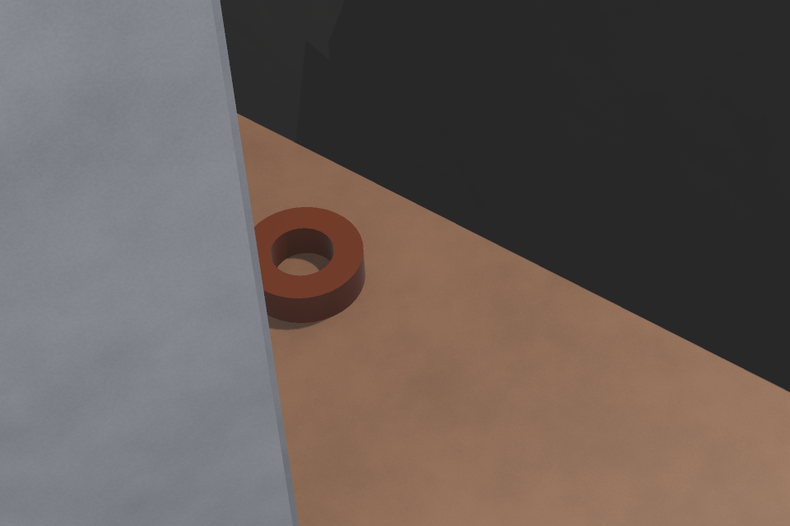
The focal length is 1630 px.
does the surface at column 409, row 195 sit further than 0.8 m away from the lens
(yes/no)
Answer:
yes
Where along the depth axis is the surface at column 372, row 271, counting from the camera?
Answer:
The z-distance from the camera to the surface at column 372, row 271 is 0.831 m.
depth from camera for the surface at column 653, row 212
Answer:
Looking through the camera, the surface at column 653, row 212 is about 1.280 m away.
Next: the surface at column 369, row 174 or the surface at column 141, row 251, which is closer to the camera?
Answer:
Of the surface at column 141, row 251 and the surface at column 369, row 174, the one nearer the lens is the surface at column 141, row 251.
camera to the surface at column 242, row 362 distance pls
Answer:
From the look of it, the surface at column 242, row 362 is 0.481 m from the camera.
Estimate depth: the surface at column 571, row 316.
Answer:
The camera is separated from the surface at column 571, row 316 by 0.807 m.
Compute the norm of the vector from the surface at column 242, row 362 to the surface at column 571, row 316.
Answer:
The real-world distance between the surface at column 242, row 362 and the surface at column 571, row 316 is approximately 0.352 m.
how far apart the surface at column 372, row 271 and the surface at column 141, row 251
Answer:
The straight-line distance between the surface at column 372, row 271 and the surface at column 141, row 251 is 0.403 m.
